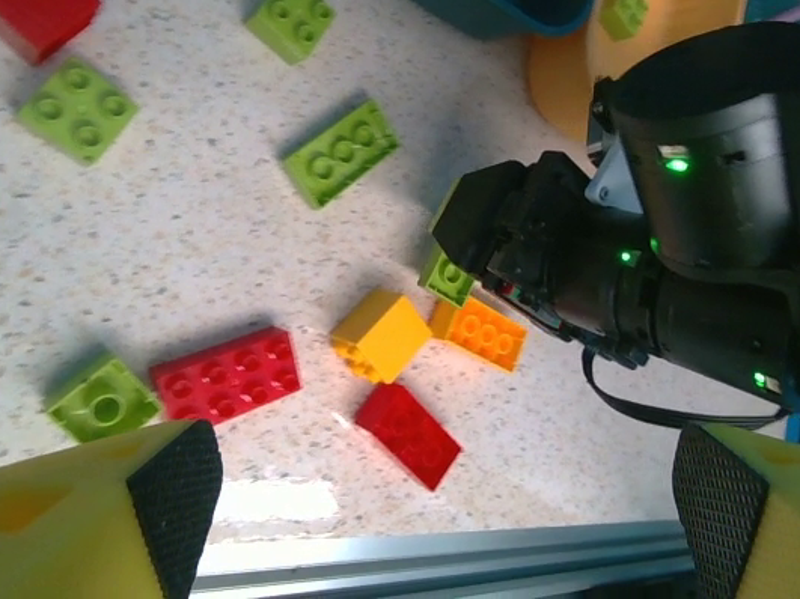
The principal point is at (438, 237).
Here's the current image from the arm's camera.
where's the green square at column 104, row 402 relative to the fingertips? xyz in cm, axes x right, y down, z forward -13.9, 3.4, 14.7
